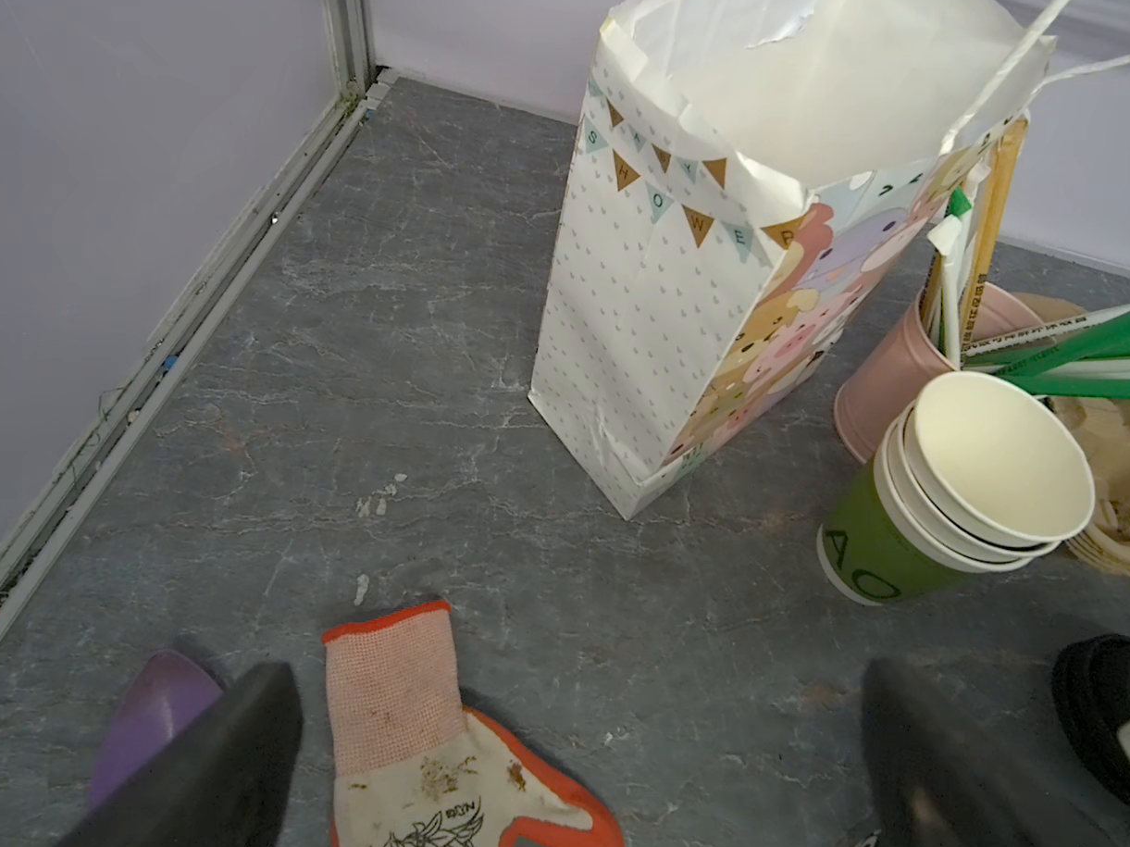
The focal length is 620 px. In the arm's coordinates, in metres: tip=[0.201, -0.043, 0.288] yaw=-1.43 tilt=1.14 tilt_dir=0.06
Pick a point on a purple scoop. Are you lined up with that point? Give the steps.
Purple scoop: at (169, 691)
Spot straight below the gripper: (472, 812)
Gap right in the image ~ -0.156 m
Gap up in the image ~ 0.046 m
Image right, in the arm's axes = (cos(yaw), sin(yaw)) = (cos(-1.43), sin(-1.43)) = (0.140, -0.990)
Image up, in the arm's axes = (-sin(yaw), cos(yaw)) = (0.990, 0.140)
Move = gap right * image right + gap up * image up = -0.156 * (0.140, -0.990) + 0.046 * (0.990, 0.140) = (0.024, 0.161) m
Goal = tip + move = (0.201, -0.043) + (0.024, 0.161) = (0.225, 0.118) m
Length of the move = sqrt(0.024**2 + 0.161**2) = 0.163 m
Lined up (within 0.02 m)? 0.163 >= 0.02, so no
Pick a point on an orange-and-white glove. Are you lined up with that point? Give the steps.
Orange-and-white glove: at (440, 788)
Spot straight below the gripper: (472, 812)
Gap right in the image ~ -0.017 m
Gap up in the image ~ 0.009 m
Image right, in the arm's axes = (cos(yaw), sin(yaw)) = (cos(-1.43), sin(-1.43)) = (0.140, -0.990)
Image up, in the arm's axes = (-sin(yaw), cos(yaw)) = (0.990, 0.140)
Move = gap right * image right + gap up * image up = -0.017 * (0.140, -0.990) + 0.009 * (0.990, 0.140) = (0.007, 0.018) m
Goal = tip + move = (0.201, -0.043) + (0.007, 0.018) = (0.208, -0.025) m
Length of the move = sqrt(0.007**2 + 0.018**2) = 0.019 m
Lined up (within 0.02 m)? 0.019 < 0.02, so yes
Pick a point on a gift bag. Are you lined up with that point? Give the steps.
Gift bag: at (811, 79)
Spot straight below the gripper: (472, 812)
Gap right in the image ~ 0.176 m
Gap up in the image ~ 0.354 m
Image right, in the arm's axes = (cos(yaw), sin(yaw)) = (cos(-1.43), sin(-1.43)) = (0.140, -0.990)
Image up, in the arm's axes = (-sin(yaw), cos(yaw)) = (0.990, 0.140)
Move = gap right * image right + gap up * image up = 0.176 * (0.140, -0.990) + 0.354 * (0.990, 0.140) = (0.375, -0.125) m
Goal = tip + move = (0.201, -0.043) + (0.375, -0.125) = (0.576, -0.168) m
Length of the move = sqrt(0.375**2 + (-0.125)**2) = 0.395 m
Lined up (within 0.02 m)? 0.395 >= 0.02, so no
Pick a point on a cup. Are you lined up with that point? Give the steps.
Cup: at (903, 364)
Spot straight below the gripper: (472, 812)
Gap right in the image ~ 0.258 m
Gap up in the image ~ 0.223 m
Image right, in the arm's axes = (cos(yaw), sin(yaw)) = (cos(-1.43), sin(-1.43)) = (0.140, -0.990)
Image up, in the arm's axes = (-sin(yaw), cos(yaw)) = (0.990, 0.140)
Move = gap right * image right + gap up * image up = 0.258 * (0.140, -0.990) + 0.223 * (0.990, 0.140) = (0.257, -0.224) m
Goal = tip + move = (0.201, -0.043) + (0.257, -0.224) = (0.458, -0.267) m
Length of the move = sqrt(0.257**2 + (-0.224)**2) = 0.341 m
Lined up (within 0.02 m)? 0.341 >= 0.02, so no
